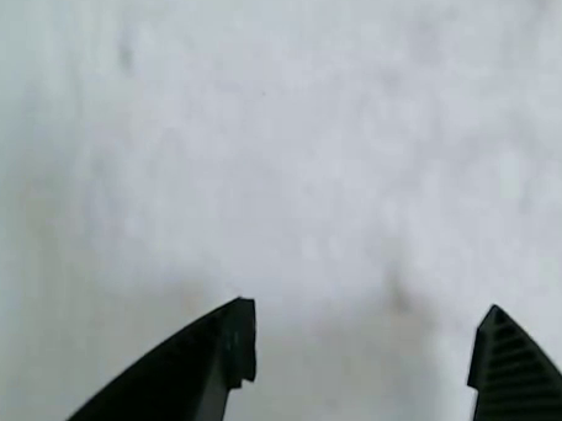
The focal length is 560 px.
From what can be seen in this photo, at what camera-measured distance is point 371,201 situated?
0.151m

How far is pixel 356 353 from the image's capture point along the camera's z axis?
142 mm

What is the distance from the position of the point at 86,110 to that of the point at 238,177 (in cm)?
5.6

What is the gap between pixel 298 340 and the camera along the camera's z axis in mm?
145

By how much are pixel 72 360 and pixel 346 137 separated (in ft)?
0.329

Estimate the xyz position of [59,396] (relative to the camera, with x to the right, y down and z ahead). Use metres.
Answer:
(-0.062, 0.053, 0.155)

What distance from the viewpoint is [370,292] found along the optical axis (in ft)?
0.475

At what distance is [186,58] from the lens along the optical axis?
0.572 feet

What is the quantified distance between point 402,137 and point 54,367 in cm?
11.8

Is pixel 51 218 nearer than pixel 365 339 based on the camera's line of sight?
No

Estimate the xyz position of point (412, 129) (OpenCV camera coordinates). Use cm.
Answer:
(3.6, -2.2, 15.4)

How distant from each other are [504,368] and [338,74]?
9.4 centimetres

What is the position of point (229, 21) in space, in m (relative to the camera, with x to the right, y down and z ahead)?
(-0.016, -0.058, 0.175)

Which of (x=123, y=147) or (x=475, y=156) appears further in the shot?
(x=123, y=147)

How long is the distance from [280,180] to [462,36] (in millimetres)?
65

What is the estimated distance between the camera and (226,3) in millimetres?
177

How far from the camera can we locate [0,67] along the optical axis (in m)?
0.188

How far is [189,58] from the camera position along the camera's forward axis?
0.174 m

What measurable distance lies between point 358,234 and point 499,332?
4.5cm

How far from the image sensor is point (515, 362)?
10.7 cm

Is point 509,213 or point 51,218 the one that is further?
point 51,218
